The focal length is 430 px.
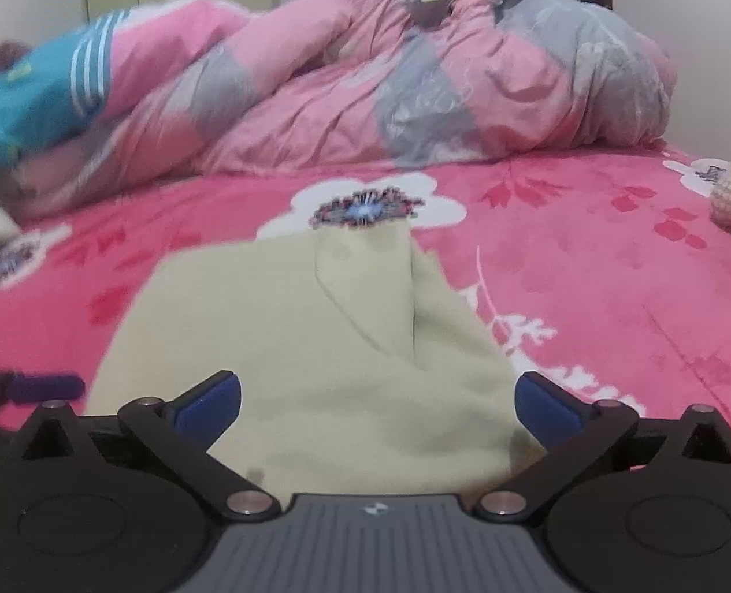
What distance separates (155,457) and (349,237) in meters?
0.289

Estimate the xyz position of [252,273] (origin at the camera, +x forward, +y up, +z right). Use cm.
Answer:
(30.8, 1.6, -8.3)

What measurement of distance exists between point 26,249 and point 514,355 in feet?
2.467

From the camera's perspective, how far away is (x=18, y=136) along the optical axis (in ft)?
1.838

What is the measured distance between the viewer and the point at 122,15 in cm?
65.5

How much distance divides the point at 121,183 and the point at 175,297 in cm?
54.8

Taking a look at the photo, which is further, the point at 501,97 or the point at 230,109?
the point at 230,109

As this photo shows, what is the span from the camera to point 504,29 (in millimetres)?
661

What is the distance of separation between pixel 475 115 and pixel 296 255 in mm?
418

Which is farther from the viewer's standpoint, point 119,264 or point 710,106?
point 710,106

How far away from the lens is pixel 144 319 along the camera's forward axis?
0.288 meters

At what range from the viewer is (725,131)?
1.074 meters

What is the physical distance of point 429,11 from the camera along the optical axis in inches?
29.52

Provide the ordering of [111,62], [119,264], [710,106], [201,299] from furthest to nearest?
[710,106], [111,62], [119,264], [201,299]

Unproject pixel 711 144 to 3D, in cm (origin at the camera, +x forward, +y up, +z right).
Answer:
(116.9, 56.1, 131.5)

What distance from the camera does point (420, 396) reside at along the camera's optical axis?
18.7cm

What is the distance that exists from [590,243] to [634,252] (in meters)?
0.048

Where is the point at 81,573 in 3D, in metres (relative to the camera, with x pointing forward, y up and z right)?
(0.037, -0.036, -0.036)

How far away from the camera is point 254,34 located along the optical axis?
71.3cm

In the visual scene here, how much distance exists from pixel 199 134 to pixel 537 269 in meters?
0.629

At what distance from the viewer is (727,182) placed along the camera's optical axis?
374 millimetres

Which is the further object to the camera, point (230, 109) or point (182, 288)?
point (230, 109)

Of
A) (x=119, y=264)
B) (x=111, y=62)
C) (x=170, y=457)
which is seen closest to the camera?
(x=170, y=457)
